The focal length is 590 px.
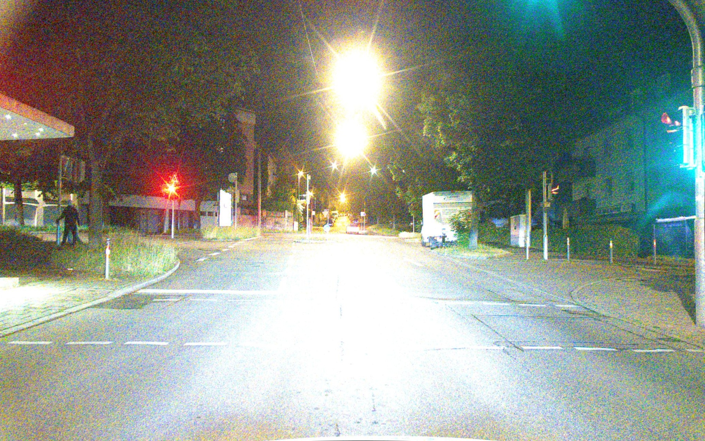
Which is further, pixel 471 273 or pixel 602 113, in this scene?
pixel 602 113

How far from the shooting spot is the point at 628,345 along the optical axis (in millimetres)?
7676

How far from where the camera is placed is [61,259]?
16.9 metres

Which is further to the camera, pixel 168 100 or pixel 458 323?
pixel 168 100

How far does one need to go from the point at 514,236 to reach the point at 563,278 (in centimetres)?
1761

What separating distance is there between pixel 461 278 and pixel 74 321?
10.4 metres

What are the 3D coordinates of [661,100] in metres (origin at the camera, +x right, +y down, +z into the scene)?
(17.48, -6.43, 34.21)

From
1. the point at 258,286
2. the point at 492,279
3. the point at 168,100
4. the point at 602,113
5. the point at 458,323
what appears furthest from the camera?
the point at 602,113

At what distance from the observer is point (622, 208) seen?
1544 inches

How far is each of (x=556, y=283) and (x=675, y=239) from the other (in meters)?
22.8

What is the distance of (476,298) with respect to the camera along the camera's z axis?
11986 mm

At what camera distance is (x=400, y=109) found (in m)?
42.4

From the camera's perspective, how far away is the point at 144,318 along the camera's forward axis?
925cm

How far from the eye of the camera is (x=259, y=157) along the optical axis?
6869cm

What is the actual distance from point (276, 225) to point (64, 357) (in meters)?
64.8

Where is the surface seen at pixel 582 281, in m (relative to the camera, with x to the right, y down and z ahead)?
(5.71, 1.57, 15.13)

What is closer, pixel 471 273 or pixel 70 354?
pixel 70 354

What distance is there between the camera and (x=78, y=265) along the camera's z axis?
52.2 ft

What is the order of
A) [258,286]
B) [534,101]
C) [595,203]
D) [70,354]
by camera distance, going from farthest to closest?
[595,203] > [534,101] > [258,286] > [70,354]

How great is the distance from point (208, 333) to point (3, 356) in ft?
7.81

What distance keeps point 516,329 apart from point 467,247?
69.2ft

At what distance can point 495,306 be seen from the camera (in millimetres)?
10972

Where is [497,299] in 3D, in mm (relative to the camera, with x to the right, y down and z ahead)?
(2799, 1587, 11932)
